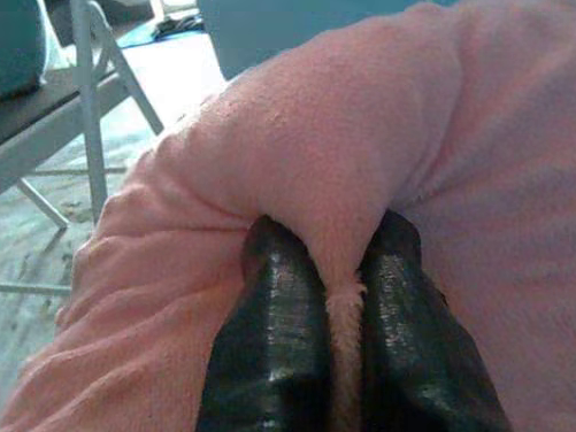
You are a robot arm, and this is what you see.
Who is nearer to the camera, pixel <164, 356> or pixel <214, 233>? Of pixel <214, 233> and pixel <164, 356>, the one nearer the lens is pixel <164, 356>.
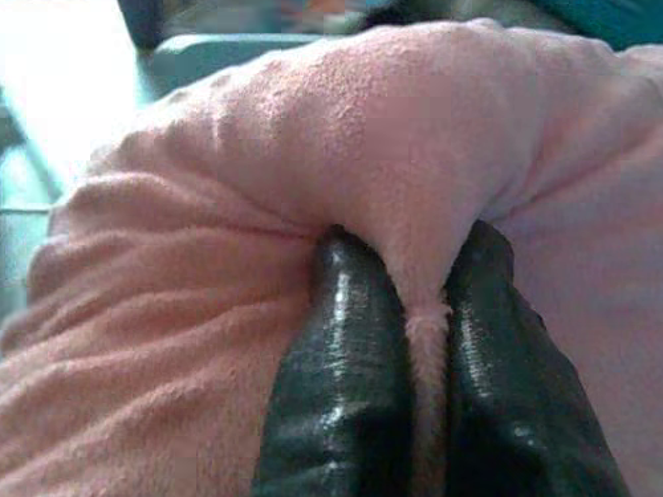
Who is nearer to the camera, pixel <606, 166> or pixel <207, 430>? Of pixel <207, 430> and pixel <606, 166>, the one nearer the lens is pixel <207, 430>.
